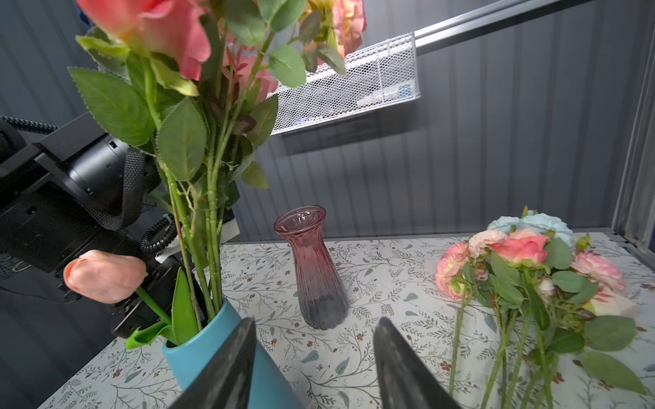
Turning the photo upside down by flipping it top to bottom, on which side would the pink rose @ [160, 26] appear, right or left? Return JSON. -> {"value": "left"}
To wedge a folded napkin into the gap between the pink vase and the pink rose @ [160, 26], which side of the pink rose @ [160, 26] should it go against, from the camera's view: right or left? Return JSON. -> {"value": "right"}
After applying np.flipud to the image, which would appear higher, the pink rose @ [160, 26] or the pink vase? Return JSON. -> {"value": "the pink vase"}
